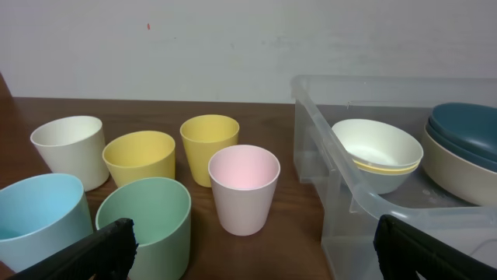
What's the approach distance from the fingertips to the pink cup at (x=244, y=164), in millimetres? A rough figure will do. Digits only. Answer: 189
Find the left/right offset of the dark blue bowl at (x=463, y=121) relative to the tips of the gripper. In millimetres, please. A rough figure will do. Digits only. Use signs: + is right. Answer: +282
Would moving the gripper 100 millimeters in its pointing direction leave it still before the dark blue bowl at (x=463, y=121)? Answer: Yes.
How far is the pink cup laterally from where the fingertips are, in millimetres? A rough figure will do. Digits only. Count right as positive. Answer: -7
you're the gripper. is the beige bowl at (x=467, y=180) less than 200 millimeters from your fingertips? Answer: No.
